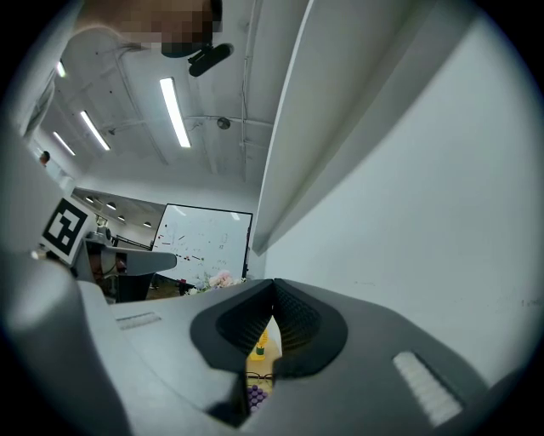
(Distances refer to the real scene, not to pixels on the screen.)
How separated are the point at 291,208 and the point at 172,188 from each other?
11.135 feet

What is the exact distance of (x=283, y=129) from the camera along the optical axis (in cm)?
30.3

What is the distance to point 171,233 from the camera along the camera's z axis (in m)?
1.25

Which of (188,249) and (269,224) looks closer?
(269,224)

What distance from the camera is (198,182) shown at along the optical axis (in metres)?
2.87

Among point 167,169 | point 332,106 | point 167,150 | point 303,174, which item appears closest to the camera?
point 332,106

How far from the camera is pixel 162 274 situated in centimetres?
106.2

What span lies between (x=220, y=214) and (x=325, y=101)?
4.675ft

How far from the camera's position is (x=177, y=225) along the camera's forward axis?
1.30m

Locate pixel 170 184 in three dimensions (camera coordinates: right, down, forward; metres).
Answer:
(-2.654, -0.778, 2.714)

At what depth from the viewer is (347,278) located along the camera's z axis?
0.20m

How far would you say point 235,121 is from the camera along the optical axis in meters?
1.66

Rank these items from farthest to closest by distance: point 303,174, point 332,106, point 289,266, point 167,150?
point 167,150, point 289,266, point 303,174, point 332,106

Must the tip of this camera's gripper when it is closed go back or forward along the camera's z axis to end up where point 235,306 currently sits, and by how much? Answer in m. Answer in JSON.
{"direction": "back", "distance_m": 0.049}

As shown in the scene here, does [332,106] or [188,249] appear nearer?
[332,106]

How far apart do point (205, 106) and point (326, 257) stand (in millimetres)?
2426

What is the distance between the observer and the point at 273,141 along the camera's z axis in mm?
347

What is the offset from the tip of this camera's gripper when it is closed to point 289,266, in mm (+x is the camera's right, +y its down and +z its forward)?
(74, 170, 424)

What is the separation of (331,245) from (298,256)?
0.20m

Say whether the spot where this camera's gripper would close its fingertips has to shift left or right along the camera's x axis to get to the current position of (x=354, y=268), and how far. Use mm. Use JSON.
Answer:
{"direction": "right", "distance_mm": 143}

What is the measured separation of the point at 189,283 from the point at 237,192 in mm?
2257

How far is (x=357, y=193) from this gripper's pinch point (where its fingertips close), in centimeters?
21.0

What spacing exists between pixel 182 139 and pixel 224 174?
1447 mm

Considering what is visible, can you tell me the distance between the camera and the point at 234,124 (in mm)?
1792

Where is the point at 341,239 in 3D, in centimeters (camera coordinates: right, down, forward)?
(13.5, 5.0, 23.7)

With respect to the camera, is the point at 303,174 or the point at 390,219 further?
the point at 303,174

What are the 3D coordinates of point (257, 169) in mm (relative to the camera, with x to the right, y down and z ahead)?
(-362, -964, 2654)
